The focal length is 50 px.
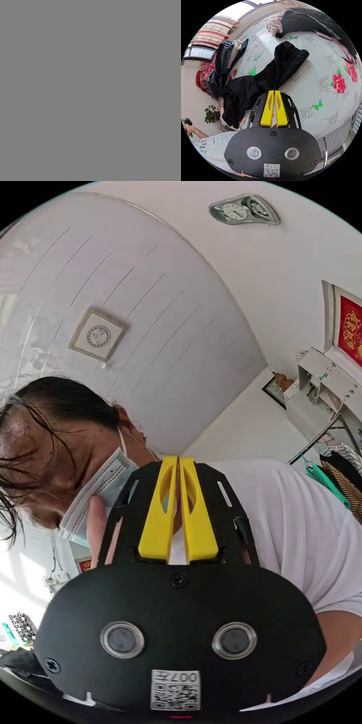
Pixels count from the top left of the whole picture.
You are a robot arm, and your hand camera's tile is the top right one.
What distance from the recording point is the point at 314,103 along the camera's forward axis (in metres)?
0.198

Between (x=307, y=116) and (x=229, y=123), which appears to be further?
(x=229, y=123)

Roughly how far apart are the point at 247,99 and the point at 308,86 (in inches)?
15.45

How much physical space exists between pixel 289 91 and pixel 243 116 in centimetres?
49.1

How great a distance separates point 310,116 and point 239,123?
70.7 cm

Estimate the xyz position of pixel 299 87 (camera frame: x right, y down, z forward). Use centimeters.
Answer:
(13.6, -2.2, 23.6)

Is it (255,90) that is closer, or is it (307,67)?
(307,67)

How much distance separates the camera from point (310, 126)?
0.189 metres

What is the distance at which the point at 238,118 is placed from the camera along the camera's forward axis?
47.0cm

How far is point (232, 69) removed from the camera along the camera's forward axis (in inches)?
26.59

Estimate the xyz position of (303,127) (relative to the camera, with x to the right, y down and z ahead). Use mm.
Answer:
(159, 181, 208)

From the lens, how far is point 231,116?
1.404 feet

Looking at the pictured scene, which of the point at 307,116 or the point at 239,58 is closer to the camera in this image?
the point at 307,116

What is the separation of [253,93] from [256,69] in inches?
7.40

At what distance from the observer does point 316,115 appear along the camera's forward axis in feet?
0.606

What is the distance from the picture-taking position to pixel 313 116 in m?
0.192

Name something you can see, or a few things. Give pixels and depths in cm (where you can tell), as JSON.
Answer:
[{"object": "black pants", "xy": [264, 80]}, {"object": "white quilted bedspread", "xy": [316, 75], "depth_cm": 19.6}]

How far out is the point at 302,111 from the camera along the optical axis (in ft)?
0.728
